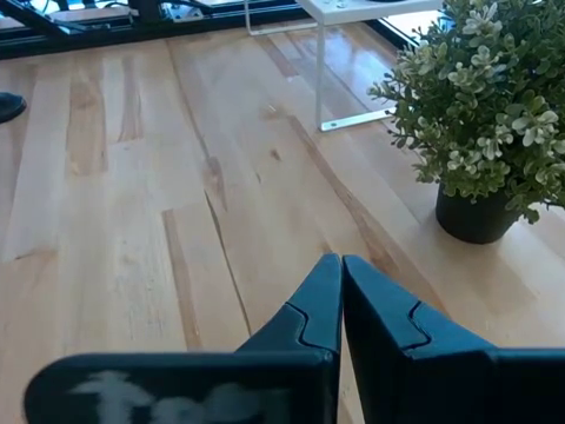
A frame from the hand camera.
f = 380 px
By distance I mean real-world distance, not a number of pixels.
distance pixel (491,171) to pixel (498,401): 8.1 inches
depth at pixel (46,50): 24.4 inches
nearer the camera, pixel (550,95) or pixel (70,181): pixel (550,95)
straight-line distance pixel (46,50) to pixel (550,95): 27.1 inches
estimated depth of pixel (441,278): 12.0 inches
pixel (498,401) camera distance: 1.4 inches
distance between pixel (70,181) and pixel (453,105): 14.6 inches
